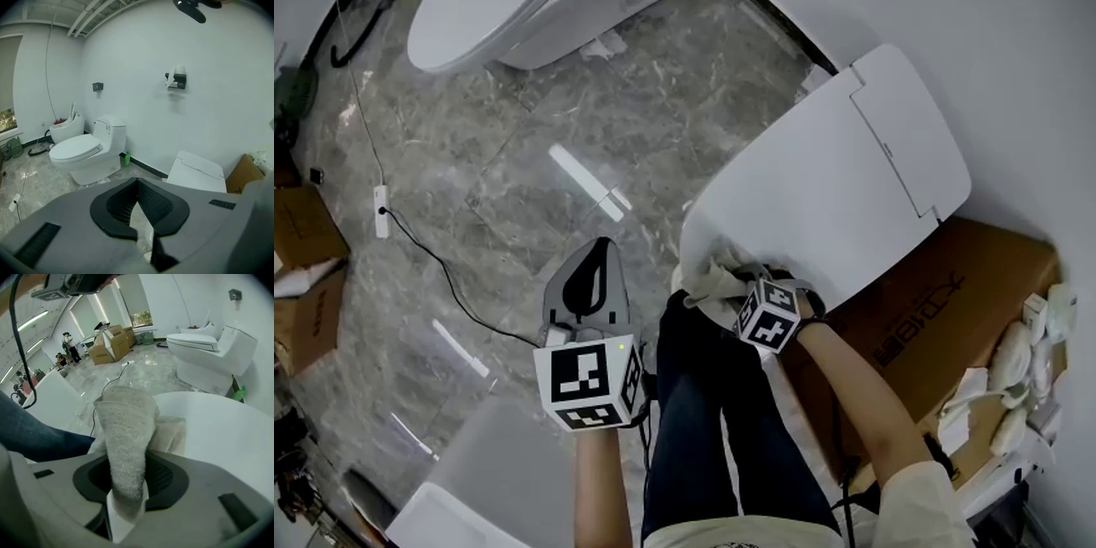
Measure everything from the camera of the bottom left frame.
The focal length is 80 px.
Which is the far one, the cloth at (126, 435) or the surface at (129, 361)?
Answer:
surface at (129, 361)
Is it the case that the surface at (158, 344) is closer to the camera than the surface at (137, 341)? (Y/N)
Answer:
Y.
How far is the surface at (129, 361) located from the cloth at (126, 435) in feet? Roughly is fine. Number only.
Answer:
5
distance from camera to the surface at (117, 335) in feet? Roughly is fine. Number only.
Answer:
4
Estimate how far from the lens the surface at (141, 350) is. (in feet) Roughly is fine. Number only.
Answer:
5
